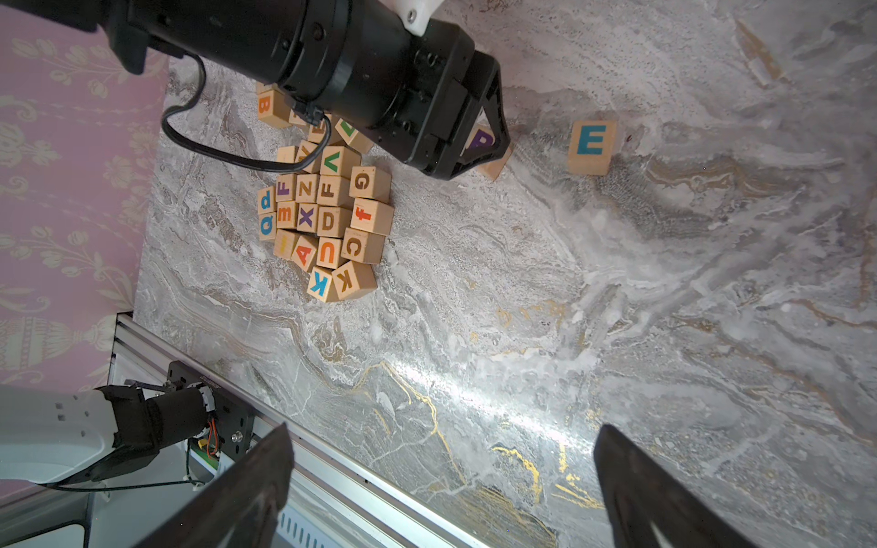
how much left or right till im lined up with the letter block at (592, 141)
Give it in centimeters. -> right: 11.1 centimeters
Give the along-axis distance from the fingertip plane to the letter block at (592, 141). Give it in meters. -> roughly 0.179 meters
